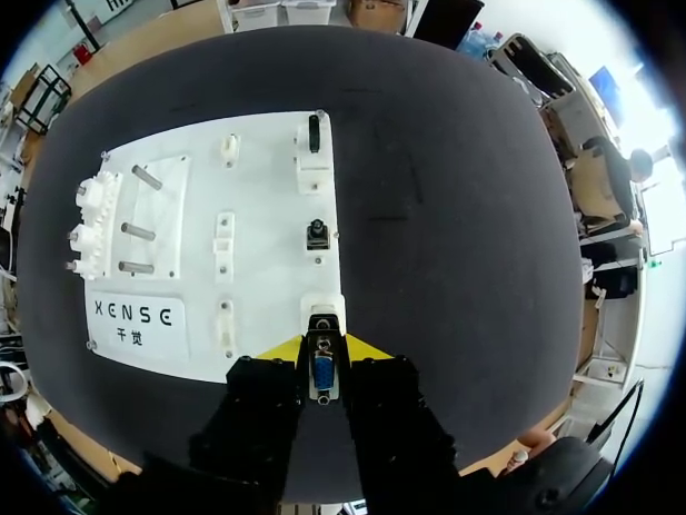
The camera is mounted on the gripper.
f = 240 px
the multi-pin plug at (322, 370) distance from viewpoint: 0.097m
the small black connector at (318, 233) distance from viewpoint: 0.166m
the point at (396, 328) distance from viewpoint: 0.200m
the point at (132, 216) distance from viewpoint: 0.161m
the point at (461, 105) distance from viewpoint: 0.248m
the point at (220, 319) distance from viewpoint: 0.170m
